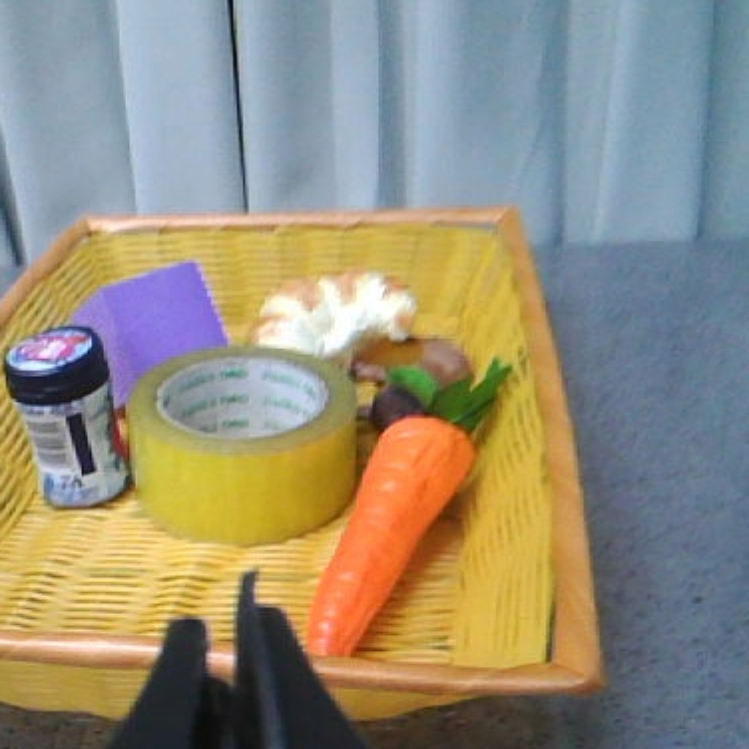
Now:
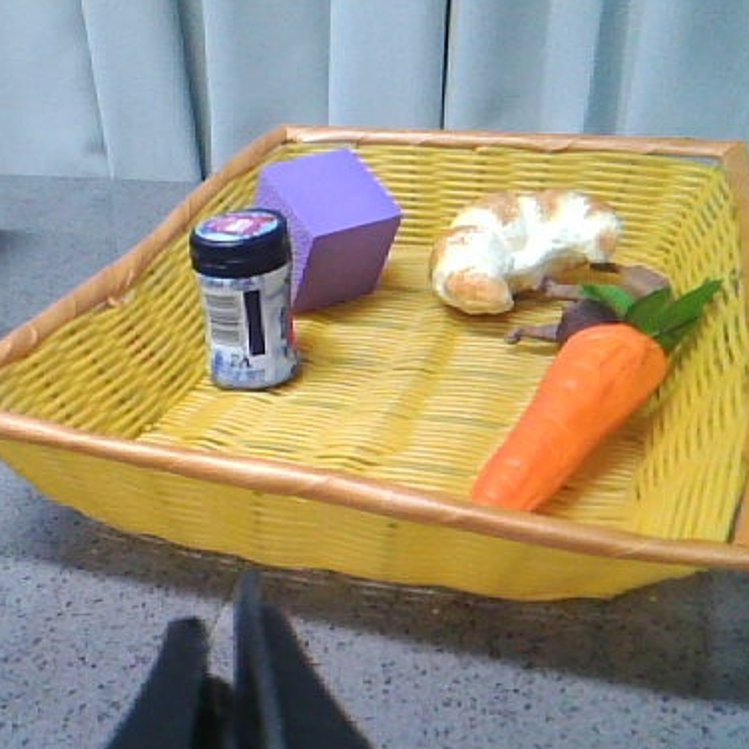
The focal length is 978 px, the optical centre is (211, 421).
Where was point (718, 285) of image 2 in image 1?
[508, 370]
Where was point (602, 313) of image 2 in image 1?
[409, 401]
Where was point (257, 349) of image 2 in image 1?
[88, 468]
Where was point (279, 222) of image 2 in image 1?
[93, 341]
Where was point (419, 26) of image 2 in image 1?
[212, 108]
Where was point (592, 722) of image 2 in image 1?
out of view
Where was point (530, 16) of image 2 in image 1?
[315, 93]
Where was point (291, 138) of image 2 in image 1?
[95, 229]
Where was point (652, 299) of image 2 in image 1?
[452, 389]
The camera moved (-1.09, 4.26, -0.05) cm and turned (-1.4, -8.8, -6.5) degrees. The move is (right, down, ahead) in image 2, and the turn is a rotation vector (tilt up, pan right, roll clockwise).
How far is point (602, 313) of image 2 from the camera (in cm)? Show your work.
In image 1: (409, 401)
Lens distortion: small
With the camera's turn undone = (409, 401) rotated by (1.4, 8.8, 6.5) degrees = (574, 408)
Shift in y = 408 - 313 = 95 px
Pixels from centre = 408 - 421 = -13 px
Depth = (focal length · move down - pixels from centre · move ahead) / shift = (978 · 4.26 - (-13) · (-0.05)) / 95 = (4166.28 - 0.65) / 95 = 4165.63 / 95 = 43.8 cm
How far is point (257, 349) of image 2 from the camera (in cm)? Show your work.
In image 1: (88, 468)
Lens distortion: small
With the camera's turn undone = (88, 468) rotated by (1.4, 8.8, 6.5) degrees = (235, 438)
Shift in y = 438 - 349 = 89 px
Pixels from centre = 438 - 421 = 17 px
Depth = (focal length · move down - pixels from centre · move ahead) / shift = (978 · 4.26 - 17 · (-0.05)) / 89 = (4166.28 - (-0.85)) / 89 = 4167.13 / 89 = 46.8 cm
